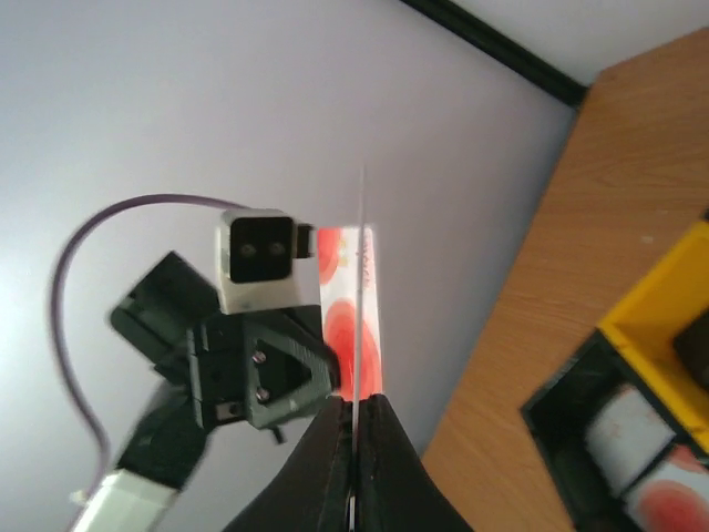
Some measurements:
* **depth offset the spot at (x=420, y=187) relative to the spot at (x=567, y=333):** 0.196 m
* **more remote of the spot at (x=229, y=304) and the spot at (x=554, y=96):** The spot at (x=554, y=96)
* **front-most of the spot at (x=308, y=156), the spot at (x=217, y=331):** The spot at (x=217, y=331)
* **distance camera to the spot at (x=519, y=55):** 0.716 m
